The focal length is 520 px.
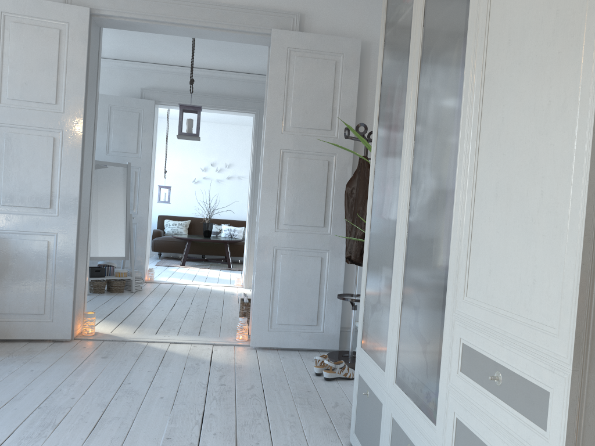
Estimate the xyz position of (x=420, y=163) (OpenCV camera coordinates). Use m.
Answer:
(0.92, -0.52, 3.88)

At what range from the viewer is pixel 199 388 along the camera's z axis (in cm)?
289

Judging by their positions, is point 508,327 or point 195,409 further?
point 195,409

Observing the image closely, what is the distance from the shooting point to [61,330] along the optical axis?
363 centimetres

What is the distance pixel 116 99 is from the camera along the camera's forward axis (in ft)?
21.1

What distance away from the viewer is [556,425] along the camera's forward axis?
0.91m

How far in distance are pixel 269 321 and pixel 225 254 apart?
20.1 ft

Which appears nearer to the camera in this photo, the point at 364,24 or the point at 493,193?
the point at 493,193

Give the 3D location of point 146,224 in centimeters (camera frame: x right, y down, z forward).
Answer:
(-194, -10, 661)

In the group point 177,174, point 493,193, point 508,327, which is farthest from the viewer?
point 177,174

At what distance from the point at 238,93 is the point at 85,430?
5.26 m

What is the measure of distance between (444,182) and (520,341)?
2.60 metres

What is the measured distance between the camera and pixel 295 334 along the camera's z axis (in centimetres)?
384

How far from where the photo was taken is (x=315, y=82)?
3.78 metres

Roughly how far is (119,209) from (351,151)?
3.94 meters

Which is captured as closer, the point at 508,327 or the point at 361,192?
the point at 508,327

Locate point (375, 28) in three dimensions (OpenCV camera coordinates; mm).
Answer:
(593, -1551, 3908)

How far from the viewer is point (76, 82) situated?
11.7 feet

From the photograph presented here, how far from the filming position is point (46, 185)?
11.7 feet

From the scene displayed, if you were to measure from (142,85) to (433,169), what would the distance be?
14.5ft

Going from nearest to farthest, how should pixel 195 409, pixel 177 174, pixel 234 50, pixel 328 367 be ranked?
pixel 195 409
pixel 328 367
pixel 234 50
pixel 177 174

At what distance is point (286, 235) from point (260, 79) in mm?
3592

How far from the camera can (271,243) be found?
3.79 meters
